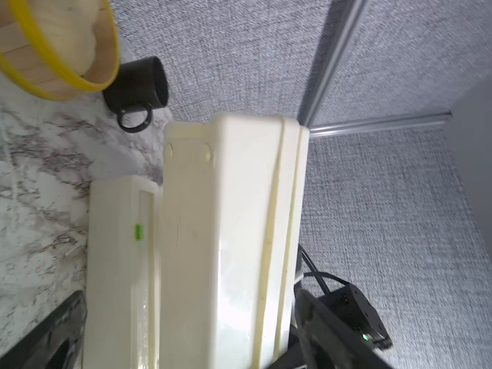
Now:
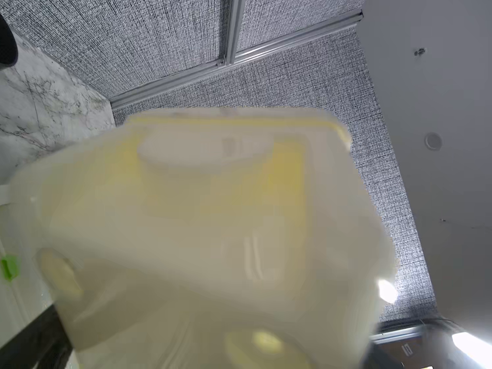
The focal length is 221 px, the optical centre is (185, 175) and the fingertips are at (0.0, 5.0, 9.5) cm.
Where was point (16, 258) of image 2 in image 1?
[144, 227]
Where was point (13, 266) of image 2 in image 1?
[141, 232]
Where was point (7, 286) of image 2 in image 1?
[136, 245]
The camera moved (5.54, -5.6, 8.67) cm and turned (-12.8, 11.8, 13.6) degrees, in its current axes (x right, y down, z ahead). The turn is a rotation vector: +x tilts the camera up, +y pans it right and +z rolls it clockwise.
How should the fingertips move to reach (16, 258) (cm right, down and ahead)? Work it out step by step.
Same point in image 1: (144, 227)
Lens distortion: small
Corrected for the turn = (144, 227) rotated by (12.8, -11.8, -13.6) degrees = (105, 192)
Parallax in x = 105 - 16 = 89 px
Pixels from centre = 105 - 185 = -80 px
Depth = (focal length × move right - pixels from centre × move ahead) / parallax = (221 × 5.54 - (-80) × 8.67) / 89 = (1224.34 - (-693.6)) / 89 = 1917.94 / 89 = 21.5 cm
Right of the camera ≈ -16.5 cm
Down from the camera ≈ 7.6 cm
Offset = (right, down, depth) - fingertips = (-16.5, 7.6, 21.5) - (0.0, 5.0, 9.5) = (-16.5, 2.6, 12.0) cm
Between the fingers? no
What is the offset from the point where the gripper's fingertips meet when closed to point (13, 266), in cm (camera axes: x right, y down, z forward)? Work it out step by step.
Same point in image 1: (141, 232)
Lens distortion: small
Corrected for the turn = (141, 232) rotated by (12.8, -11.8, -13.6) degrees = (103, 198)
Parallax in x = 103 - 13 = 90 px
Pixels from centre = 103 - 185 = -82 px
Depth = (focal length × move right - pixels from centre × move ahead) / parallax = (221 × 5.54 - (-82) × 8.67) / 90 = (1224.34 - (-710.94)) / 90 = 1935.28 / 90 = 21.5 cm
Right of the camera ≈ -16.9 cm
Down from the camera ≈ 8.3 cm
Offset = (right, down, depth) - fingertips = (-16.9, 8.3, 21.5) - (0.0, 5.0, 9.5) = (-16.9, 3.3, 12.0) cm
Between the fingers? no
